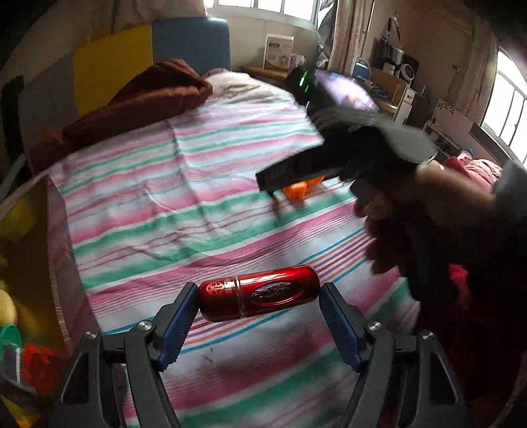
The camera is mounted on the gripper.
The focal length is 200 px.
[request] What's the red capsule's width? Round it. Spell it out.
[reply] two centimetres
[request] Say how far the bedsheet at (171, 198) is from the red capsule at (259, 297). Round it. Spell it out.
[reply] seventeen centimetres
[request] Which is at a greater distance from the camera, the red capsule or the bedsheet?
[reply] the bedsheet
